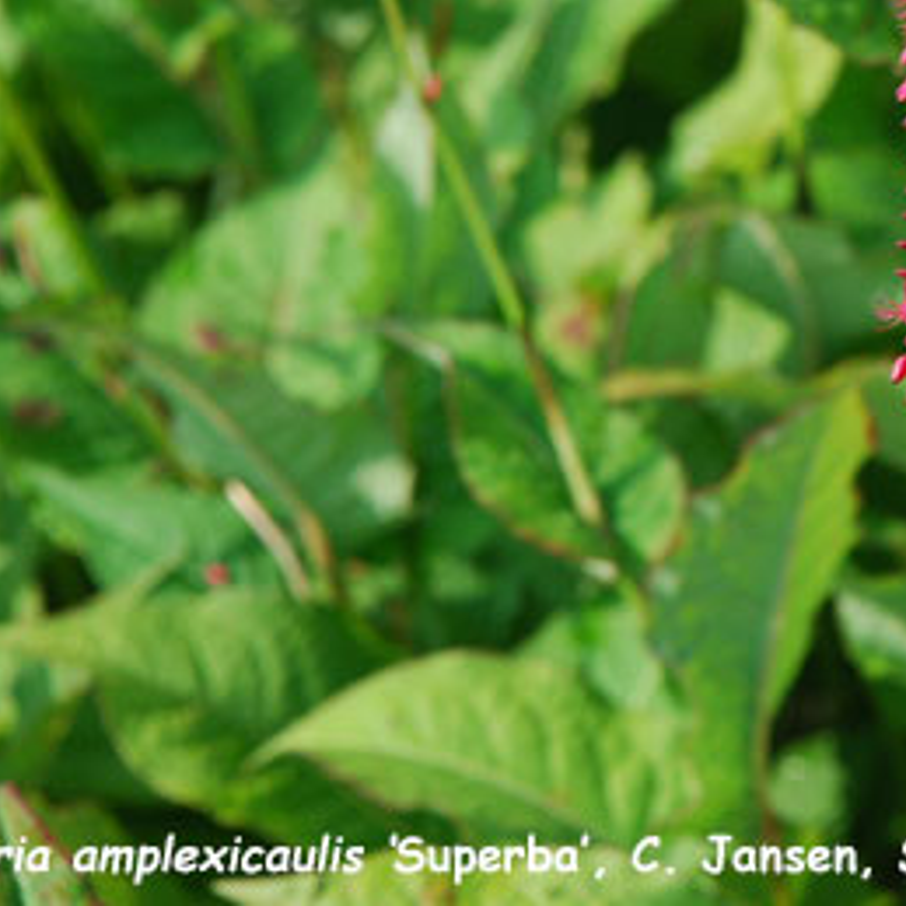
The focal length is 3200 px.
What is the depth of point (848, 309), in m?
0.79
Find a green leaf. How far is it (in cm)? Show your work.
Location: (760, 589)
Opposite edges: (711, 809), (827, 397)
Size in the image = sqrt((827 - 711)^2 + (809 - 397)^2) = 428 px
Physical size: about 9.1 cm
Depth = focal length * physical size / size in the image = 3200 * 9.1 / 428 = 68.0 cm
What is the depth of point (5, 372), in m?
0.80
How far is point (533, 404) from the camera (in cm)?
71.2
